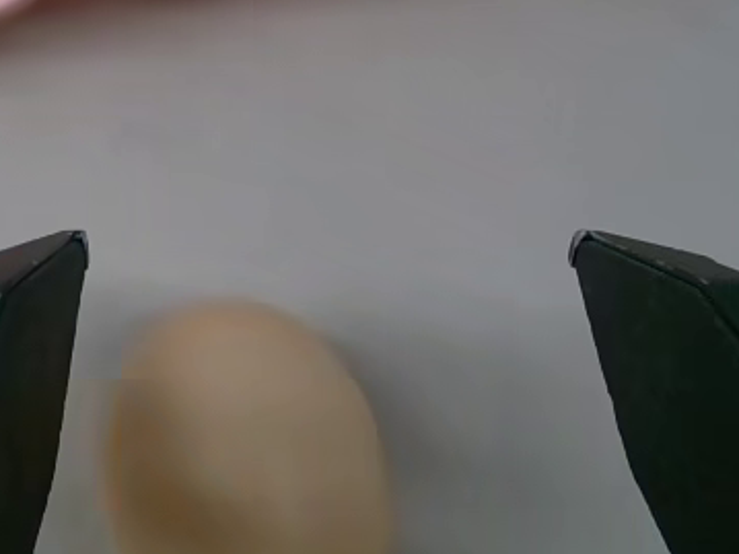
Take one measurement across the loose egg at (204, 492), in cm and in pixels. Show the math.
Real size ~ 3.7 cm
Edges: (101, 492), (388, 492)
Size in pixels = 388 - 101 = 287 px
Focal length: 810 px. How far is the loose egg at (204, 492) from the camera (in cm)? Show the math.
Depth = focal length * real size / size in pixels = 810 * 3.7 / 287 = 10.4 cm
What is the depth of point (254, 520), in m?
0.096
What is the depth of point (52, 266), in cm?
9.3
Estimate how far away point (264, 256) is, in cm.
13.7
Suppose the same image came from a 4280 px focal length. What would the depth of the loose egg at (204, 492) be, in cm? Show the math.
Depth = focal length * real size / size in pixels = 4280 * 3.7 / 287 = 55.2 cm
